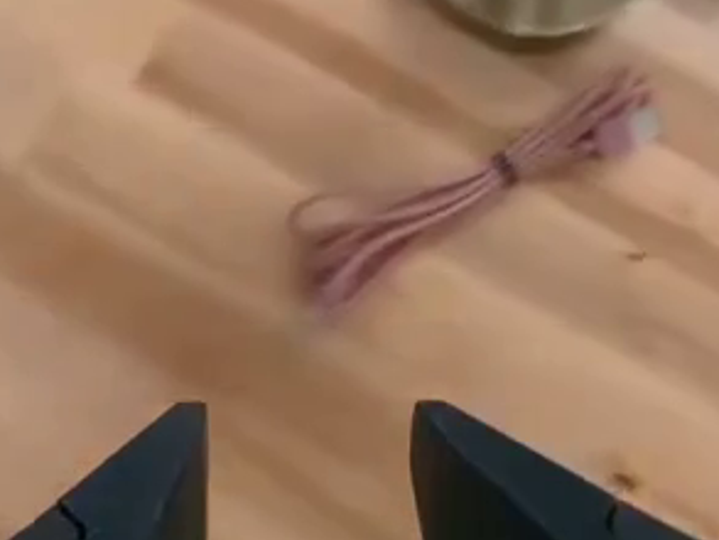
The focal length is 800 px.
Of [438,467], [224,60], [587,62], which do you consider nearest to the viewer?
[438,467]

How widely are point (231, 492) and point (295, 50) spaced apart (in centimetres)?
17.8

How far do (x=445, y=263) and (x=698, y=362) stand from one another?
0.11m

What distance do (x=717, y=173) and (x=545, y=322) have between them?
0.10 meters

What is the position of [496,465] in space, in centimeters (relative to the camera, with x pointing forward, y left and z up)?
(8.5, -1.4, -2.0)

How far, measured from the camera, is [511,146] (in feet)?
1.12

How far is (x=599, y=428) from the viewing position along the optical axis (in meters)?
0.33

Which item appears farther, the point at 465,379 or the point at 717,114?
the point at 717,114

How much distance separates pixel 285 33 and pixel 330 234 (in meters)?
0.09

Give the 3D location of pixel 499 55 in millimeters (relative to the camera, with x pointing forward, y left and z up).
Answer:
(347, -57, 89)

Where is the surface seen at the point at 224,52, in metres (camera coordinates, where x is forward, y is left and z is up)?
(0.321, 0.055, 0.088)

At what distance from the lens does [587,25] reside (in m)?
0.34

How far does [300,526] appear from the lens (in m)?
0.30

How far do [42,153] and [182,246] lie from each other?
0.07 m

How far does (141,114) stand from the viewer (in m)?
0.31

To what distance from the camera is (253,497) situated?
0.30m

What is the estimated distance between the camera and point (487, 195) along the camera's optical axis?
1.101 feet

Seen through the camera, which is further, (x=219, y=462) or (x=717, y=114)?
(x=717, y=114)

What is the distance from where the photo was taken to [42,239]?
0.29 m

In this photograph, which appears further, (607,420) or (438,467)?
(607,420)

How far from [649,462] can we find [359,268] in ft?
0.46

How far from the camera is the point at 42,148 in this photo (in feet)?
0.98

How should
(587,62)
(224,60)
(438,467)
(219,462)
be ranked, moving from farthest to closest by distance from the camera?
(587,62) > (224,60) > (219,462) > (438,467)
